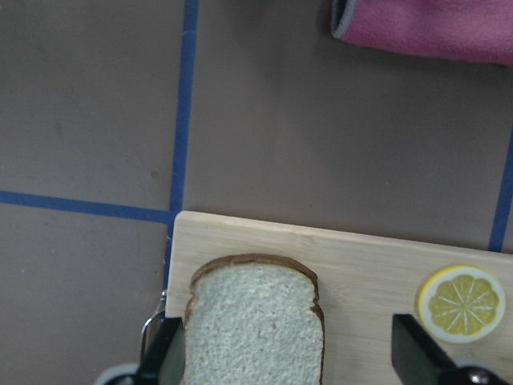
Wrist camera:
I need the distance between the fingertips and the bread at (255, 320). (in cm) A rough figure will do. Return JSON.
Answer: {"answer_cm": 11}
